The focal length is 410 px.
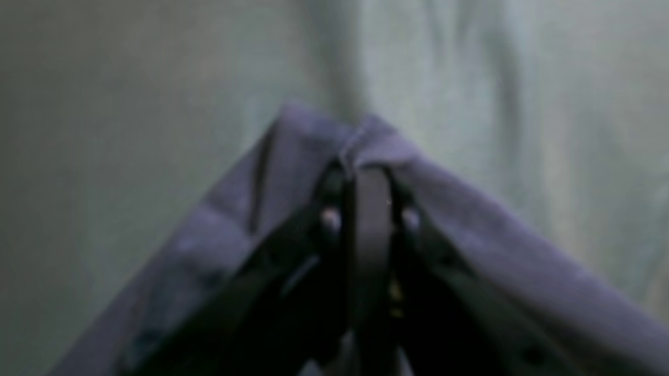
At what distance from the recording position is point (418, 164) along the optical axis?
0.448 feet

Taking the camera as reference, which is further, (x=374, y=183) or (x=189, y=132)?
(x=189, y=132)

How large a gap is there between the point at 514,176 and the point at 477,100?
30 millimetres

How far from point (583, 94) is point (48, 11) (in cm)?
18.5

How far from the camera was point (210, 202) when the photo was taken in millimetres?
131

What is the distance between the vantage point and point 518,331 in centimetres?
6.5

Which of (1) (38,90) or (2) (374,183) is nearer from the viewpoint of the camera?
(2) (374,183)

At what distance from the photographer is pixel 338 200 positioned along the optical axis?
0.106 meters

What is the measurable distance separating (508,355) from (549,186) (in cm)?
10.0

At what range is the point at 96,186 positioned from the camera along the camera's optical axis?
133 millimetres

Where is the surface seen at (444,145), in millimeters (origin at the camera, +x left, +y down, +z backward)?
(-38, -14, -143)

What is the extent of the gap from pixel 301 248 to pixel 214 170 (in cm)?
5.9

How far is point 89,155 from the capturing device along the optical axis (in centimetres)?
13.4

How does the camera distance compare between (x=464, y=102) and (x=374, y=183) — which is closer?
(x=374, y=183)

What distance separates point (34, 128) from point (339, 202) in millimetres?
101

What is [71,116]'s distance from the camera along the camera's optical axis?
0.447 feet

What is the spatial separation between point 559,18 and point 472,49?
0.038 meters

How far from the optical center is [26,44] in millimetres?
140

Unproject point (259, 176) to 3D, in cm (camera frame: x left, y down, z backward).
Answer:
(2.3, -0.3, -13.0)

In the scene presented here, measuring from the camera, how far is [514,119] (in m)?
0.146

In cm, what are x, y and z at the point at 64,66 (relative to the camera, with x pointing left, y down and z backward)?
(8.5, -3.8, -13.9)
